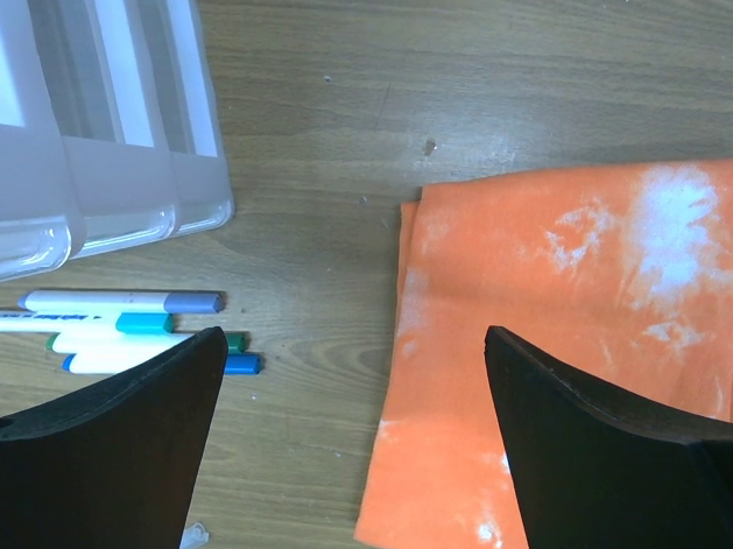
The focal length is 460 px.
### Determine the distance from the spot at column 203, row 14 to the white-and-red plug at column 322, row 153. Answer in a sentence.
This image doesn't seem to have a white-and-red plug in it.

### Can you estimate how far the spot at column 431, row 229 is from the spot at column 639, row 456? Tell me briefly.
~168 millimeters

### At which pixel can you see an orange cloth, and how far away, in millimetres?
column 578, row 346, 236 millimeters

